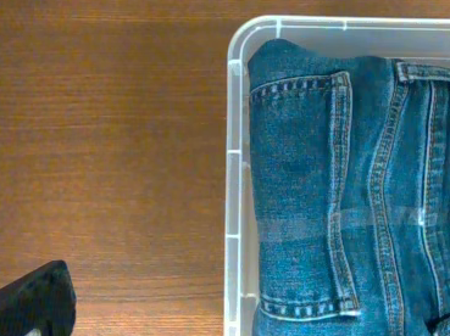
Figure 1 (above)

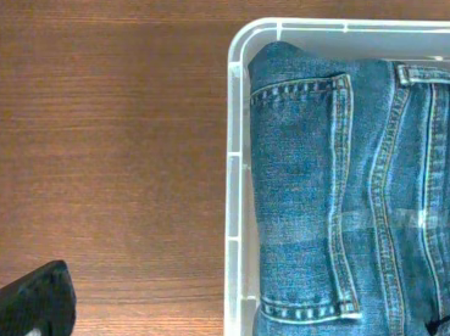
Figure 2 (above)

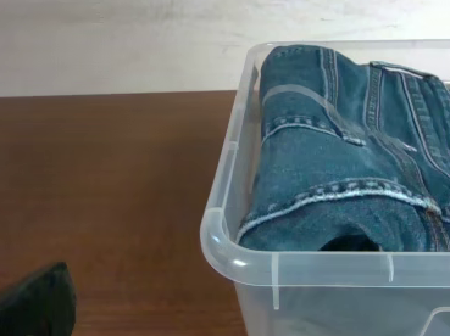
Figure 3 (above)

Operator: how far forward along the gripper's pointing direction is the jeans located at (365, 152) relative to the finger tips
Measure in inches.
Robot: 5
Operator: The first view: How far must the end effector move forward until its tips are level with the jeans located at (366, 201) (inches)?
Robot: 6
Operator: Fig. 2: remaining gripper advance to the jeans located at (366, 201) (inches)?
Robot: 6
